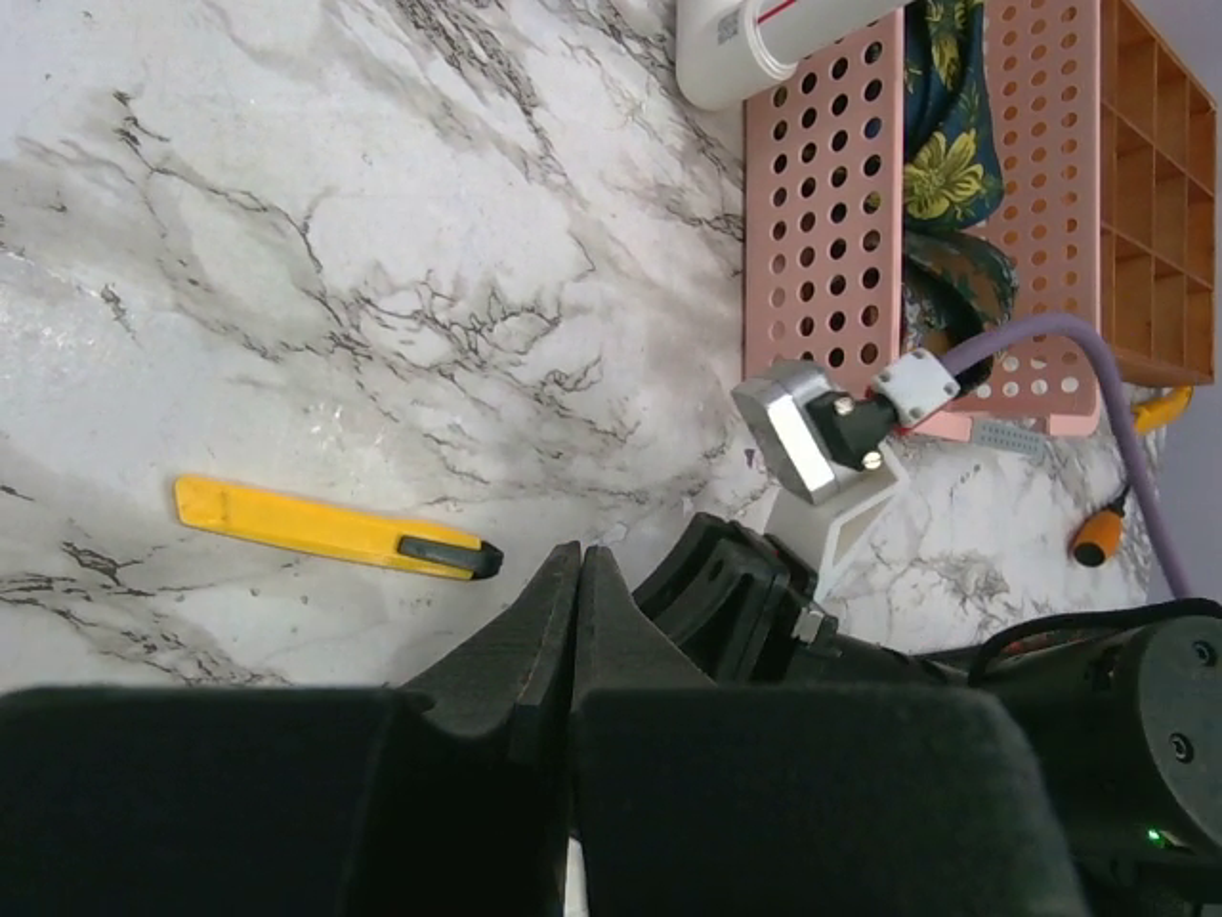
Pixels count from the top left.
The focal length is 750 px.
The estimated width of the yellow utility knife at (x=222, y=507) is 14 mm.
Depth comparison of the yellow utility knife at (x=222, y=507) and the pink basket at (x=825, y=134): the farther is the pink basket.
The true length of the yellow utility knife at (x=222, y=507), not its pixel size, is 99 mm.
